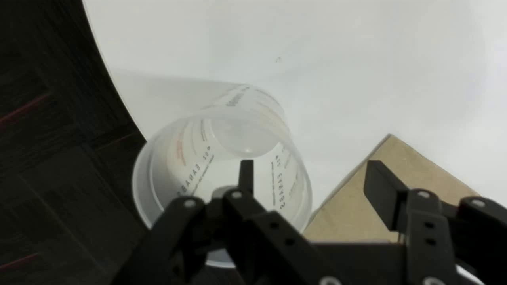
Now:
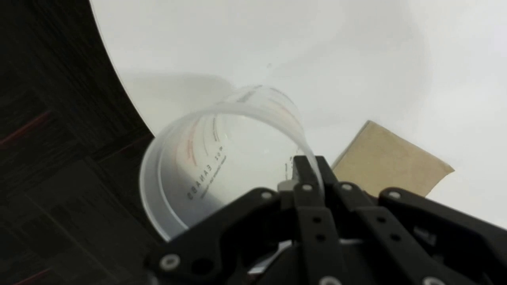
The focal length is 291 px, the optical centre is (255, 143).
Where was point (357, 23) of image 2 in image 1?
[390, 16]
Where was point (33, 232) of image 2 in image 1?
[24, 215]
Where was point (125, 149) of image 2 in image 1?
[124, 139]
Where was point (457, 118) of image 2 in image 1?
[496, 141]
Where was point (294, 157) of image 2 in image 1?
moved
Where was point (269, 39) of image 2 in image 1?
[282, 27]
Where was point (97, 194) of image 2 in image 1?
[92, 183]
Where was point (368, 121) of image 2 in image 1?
[389, 135]
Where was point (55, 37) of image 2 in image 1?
[62, 17]
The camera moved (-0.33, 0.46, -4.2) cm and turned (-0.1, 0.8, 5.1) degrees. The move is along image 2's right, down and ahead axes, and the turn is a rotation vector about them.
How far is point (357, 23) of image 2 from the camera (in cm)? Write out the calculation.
Same point in image 1: (390, 16)
Lens distortion: small
With the camera's turn undone = (390, 16) rotated by (0.1, -0.8, -5.1) degrees = (373, 5)
Parallax in y = 5 − 23 = -18 px
Pixels from centre = 5 − 143 = -138 px
Depth = (focal length × move down − pixels from centre × move ahead) / parallax = (291 × 0.46 − (-138) × (-4.2)) / (-18) = (133.86 − 579.6) / (-18) = -445.74 / (-18) = 24.8 cm
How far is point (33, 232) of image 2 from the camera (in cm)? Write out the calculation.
Same point in image 1: (24, 215)
Lens distortion: small
With the camera's turn undone = (24, 215) rotated by (0.1, -0.8, -5.1) degrees = (25, 236)
Parallax in x = 25 − 33 = -8 px, too small to triangulate
Estimated depth ≈ 139.1 cm
